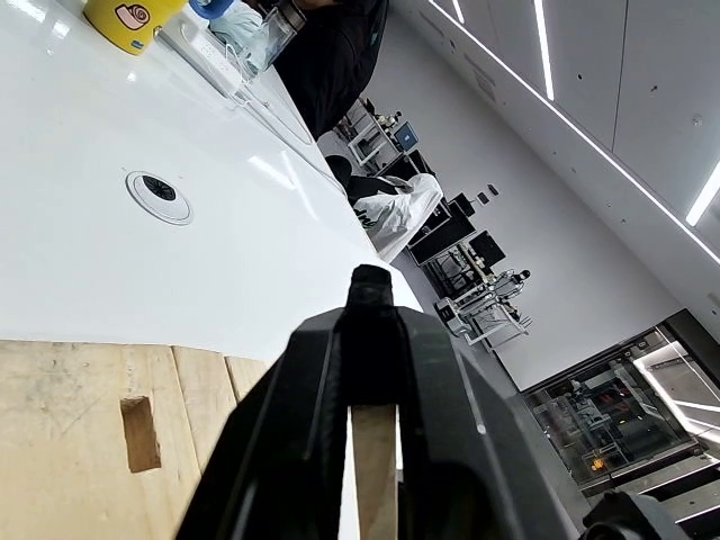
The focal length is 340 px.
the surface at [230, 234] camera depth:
36.7 cm
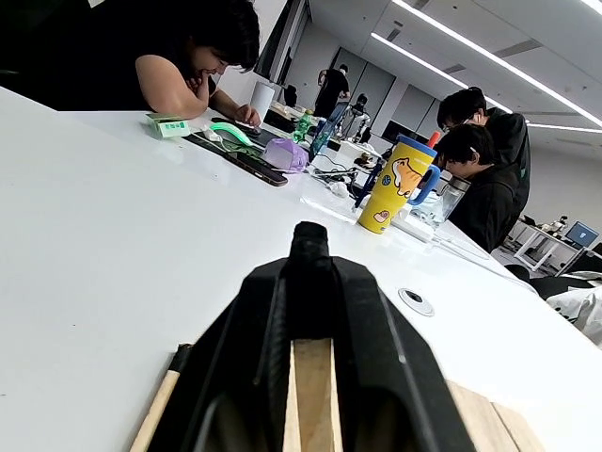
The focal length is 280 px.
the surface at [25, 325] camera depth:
17.5 cm
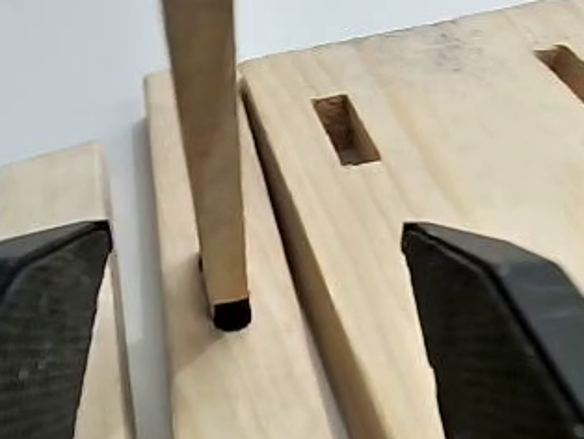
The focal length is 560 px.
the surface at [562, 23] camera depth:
22.8 cm
